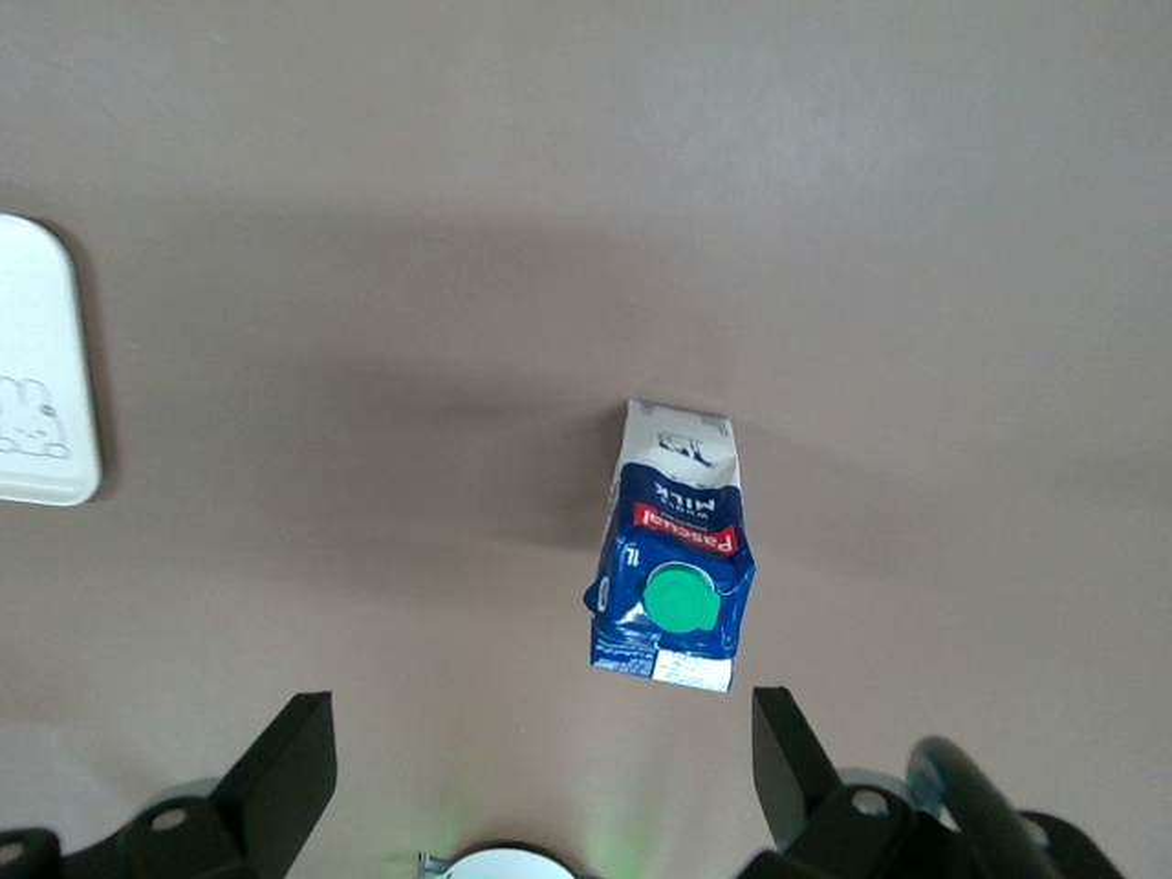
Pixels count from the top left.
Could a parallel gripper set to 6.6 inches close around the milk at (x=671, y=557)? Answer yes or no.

yes

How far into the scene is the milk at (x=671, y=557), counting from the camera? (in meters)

0.340

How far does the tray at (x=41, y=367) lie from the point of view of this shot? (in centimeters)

52.4

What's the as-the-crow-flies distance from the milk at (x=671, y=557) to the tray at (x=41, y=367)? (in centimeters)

49.8

